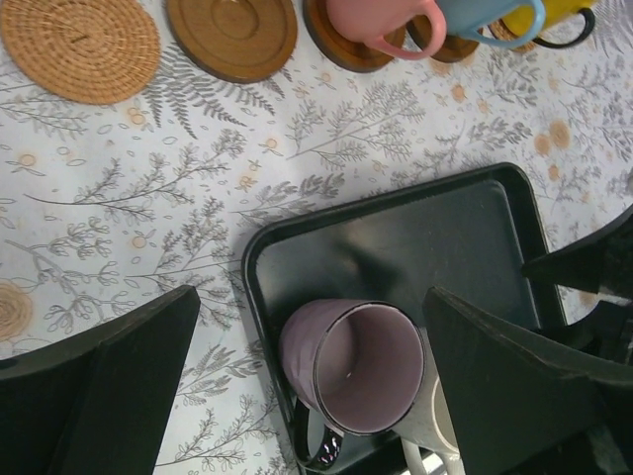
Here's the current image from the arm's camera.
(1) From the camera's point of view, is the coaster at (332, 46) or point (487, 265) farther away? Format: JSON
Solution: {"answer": "point (487, 265)"}
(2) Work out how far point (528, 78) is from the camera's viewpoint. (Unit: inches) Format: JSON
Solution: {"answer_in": 18.9}
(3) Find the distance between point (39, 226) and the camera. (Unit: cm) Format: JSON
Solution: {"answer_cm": 25.9}
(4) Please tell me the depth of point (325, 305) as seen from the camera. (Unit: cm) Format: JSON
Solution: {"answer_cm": 29.2}
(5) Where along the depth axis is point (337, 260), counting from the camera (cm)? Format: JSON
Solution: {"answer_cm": 35.0}
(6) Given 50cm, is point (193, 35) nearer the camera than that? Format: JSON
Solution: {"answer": true}
